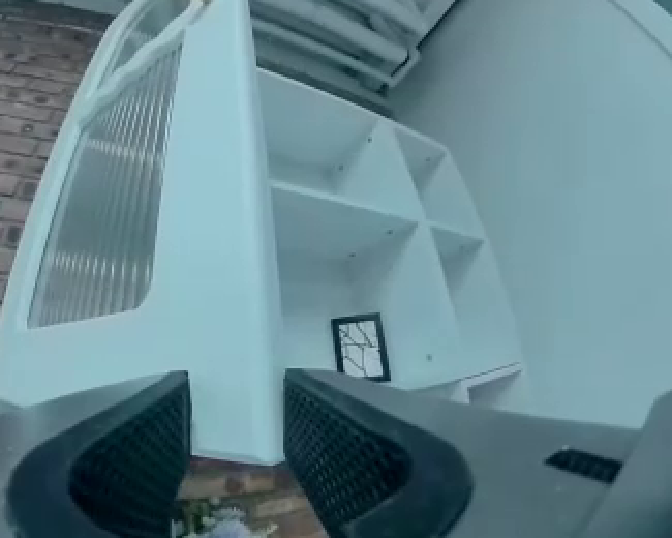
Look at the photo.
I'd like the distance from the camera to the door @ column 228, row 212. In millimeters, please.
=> I'd say 121 mm.
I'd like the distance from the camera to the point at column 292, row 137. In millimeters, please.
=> I'd say 780 mm.
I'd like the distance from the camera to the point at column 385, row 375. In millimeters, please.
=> I'd say 704 mm.
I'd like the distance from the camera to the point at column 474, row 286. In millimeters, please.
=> I'd say 886 mm.
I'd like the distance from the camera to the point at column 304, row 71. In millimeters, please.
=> I'd say 1302 mm.
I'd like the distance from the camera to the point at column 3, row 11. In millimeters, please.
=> I'd say 432 mm.
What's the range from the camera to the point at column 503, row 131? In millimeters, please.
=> Around 1186 mm.
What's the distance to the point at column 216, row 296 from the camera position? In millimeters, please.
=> 116 mm or so.
